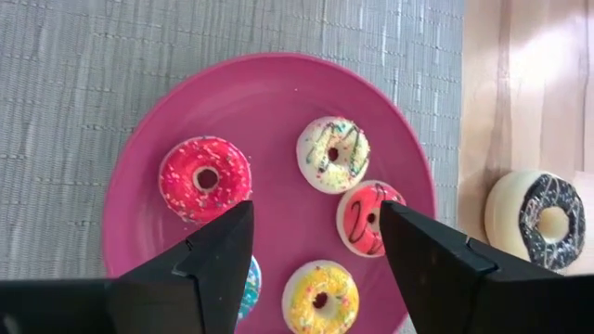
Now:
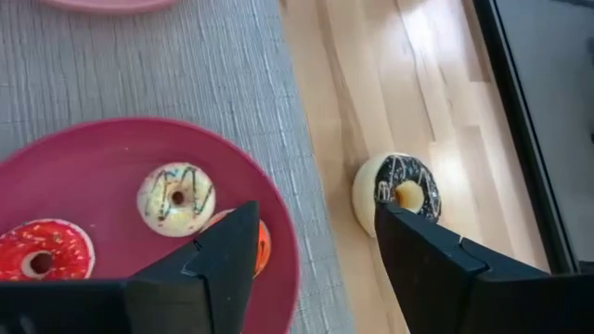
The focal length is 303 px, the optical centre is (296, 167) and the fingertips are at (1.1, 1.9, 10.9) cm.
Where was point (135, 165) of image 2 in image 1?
[300, 108]
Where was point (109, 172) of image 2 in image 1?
[277, 108]
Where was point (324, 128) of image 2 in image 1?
[474, 125]
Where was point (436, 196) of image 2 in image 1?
[581, 233]
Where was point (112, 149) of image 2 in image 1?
[284, 86]
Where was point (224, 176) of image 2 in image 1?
[378, 145]
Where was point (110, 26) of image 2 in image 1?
out of view
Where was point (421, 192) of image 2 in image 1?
[567, 223]
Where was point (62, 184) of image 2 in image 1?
[237, 108]
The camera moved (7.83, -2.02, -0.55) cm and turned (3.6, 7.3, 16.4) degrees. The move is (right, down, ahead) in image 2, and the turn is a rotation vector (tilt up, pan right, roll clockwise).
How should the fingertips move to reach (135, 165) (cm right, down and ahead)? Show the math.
Match in image 1: (300, 108)
Lens distortion: small
Corrected for the turn = (300, 108) rotated by (-3.6, -7.3, -16.4) degrees = (248, 134)
Disparity in x = 248 − 135 = 113 px
Pixels from centre = 248 − 296 = -48 px
Depth = (focal length × move right − pixels from centre × move ahead) ÷ disparity = (303 × 7.83 − (-48) × (-0.55)) ÷ 113 = (2372.49 − 26.4) ÷ 113 = 2346.09 ÷ 113 = 20.8 cm
Right of the camera = (x − centre x) × depth ÷ focal length = (135 − 296) × 20.8 ÷ 303 = -11.1 cm
Down from the camera = (y − centre y) × depth ÷ focal length = (165 − 167) × 20.8 ÷ 303 = -0.1 cm
Offset = (right, down, depth) − fingertips = (-11.1, -0.1, 20.8) − (1.1, 1.9, 10.9) = (-12.2, -2.0, 9.9) cm
Between the fingers? no
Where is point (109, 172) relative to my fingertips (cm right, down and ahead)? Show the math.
Match in image 1: (277, 108)
Lens distortion: small
Corrected for the turn = (277, 108) rotated by (-3.6, -7.3, -16.4) degrees = (225, 140)
Disparity in x = 225 − 109 = 116 px
Pixels from centre = 225 − 296 = -71 px
Depth = (focal length × move right − pixels from centre × move ahead) ÷ disparity = (303 × 7.83 − (-71) × (-0.55)) ÷ 116 = (2372.49 − 39.05) ÷ 116 = 2333.44 ÷ 116 = 20.1 cm
Right of the camera = (x − centre x) × depth ÷ focal length = (109 − 296) × 20.1 ÷ 303 = -12.4 cm
Down from the camera = (y − centre y) × depth ÷ focal length = (172 − 167) × 20.1 ÷ 303 = 0.3 cm
Offset = (right, down, depth) − fingertips = (-12.4, 0.3, 20.1) − (1.1, 1.9, 10.9) = (-13.5, -1.6, 9.2) cm
Between the fingers? no
